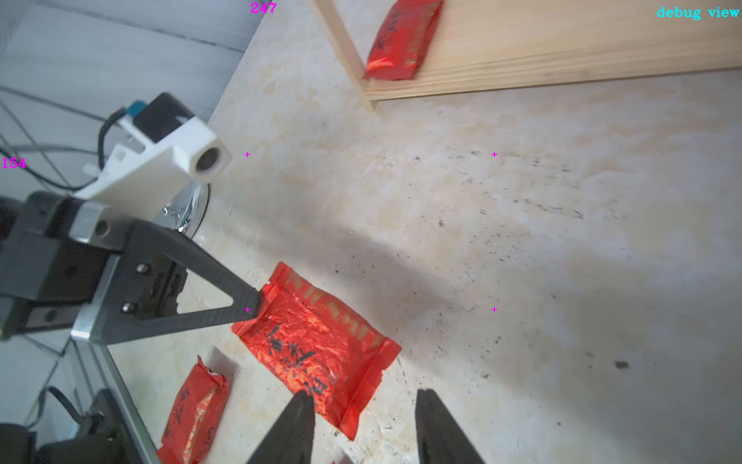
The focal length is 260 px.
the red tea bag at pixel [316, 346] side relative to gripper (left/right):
Left.
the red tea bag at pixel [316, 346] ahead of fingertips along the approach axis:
4.0 cm.
